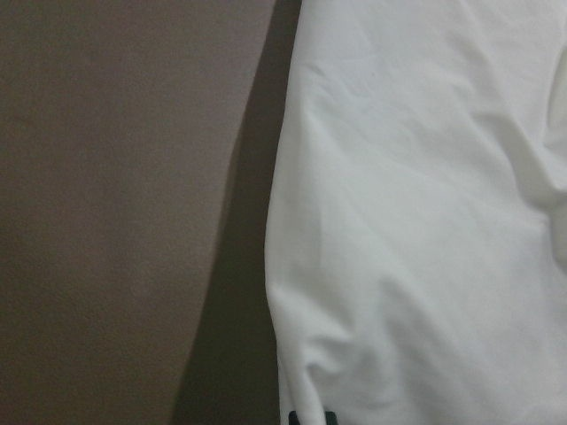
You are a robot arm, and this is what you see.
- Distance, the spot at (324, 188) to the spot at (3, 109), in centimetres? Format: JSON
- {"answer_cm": 11.9}
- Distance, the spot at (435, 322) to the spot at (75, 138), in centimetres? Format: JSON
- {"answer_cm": 17.0}
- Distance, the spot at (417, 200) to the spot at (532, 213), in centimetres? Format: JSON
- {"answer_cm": 10.1}
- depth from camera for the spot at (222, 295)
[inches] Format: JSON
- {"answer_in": 6.4}
